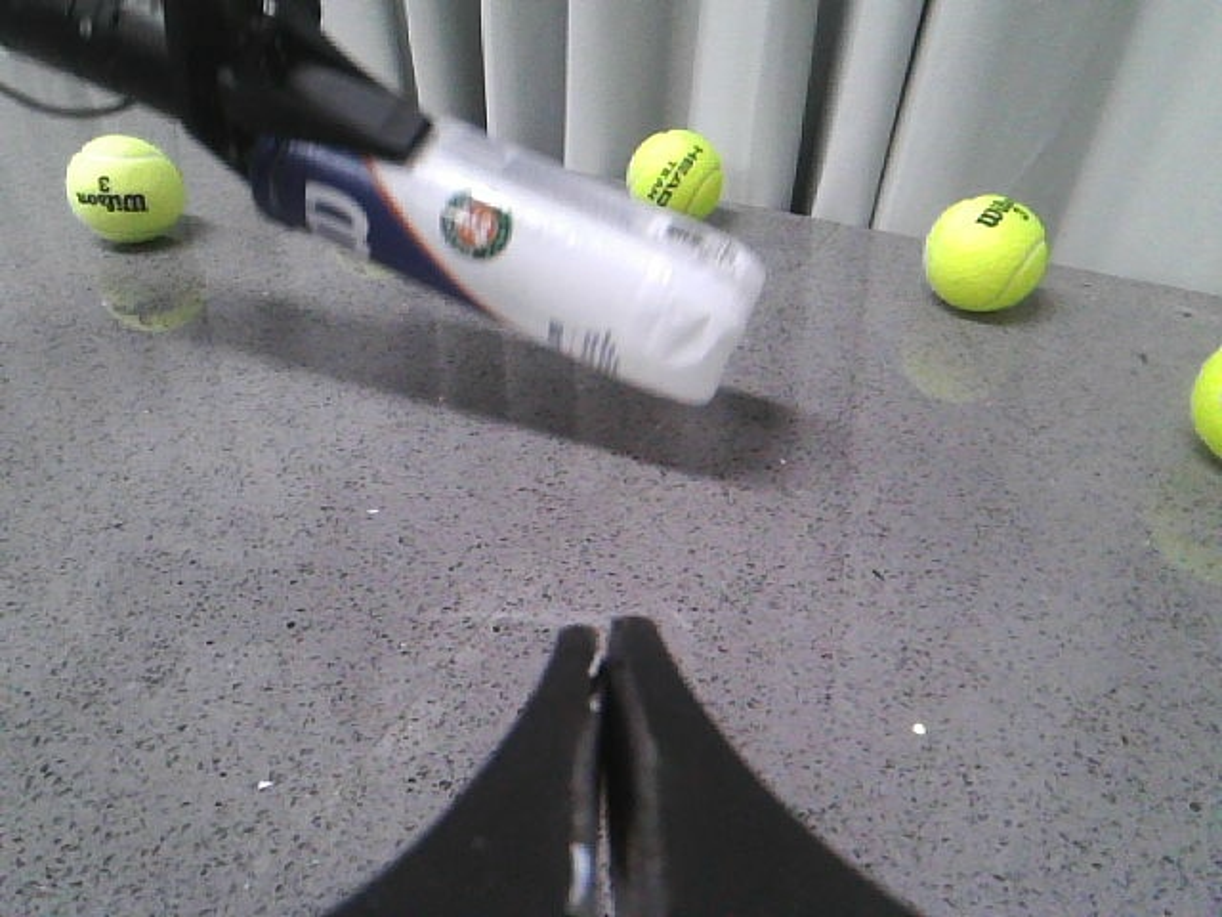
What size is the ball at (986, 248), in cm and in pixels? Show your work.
True size ≈ 6.6 cm
Edges: (986, 195), (986, 310)
Apparent size = 310 - 195 = 115 px
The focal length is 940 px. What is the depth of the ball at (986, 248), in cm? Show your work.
Distance = focal length · true size / apparent size = 940 · 6.6 / 115 = 53.9 cm
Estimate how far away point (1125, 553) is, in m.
0.394
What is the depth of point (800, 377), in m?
0.508
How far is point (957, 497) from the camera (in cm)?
42.2
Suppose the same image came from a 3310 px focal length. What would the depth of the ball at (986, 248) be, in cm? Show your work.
Distance = focal length · true size / apparent size = 3310 · 6.6 / 115 = 190.0 cm
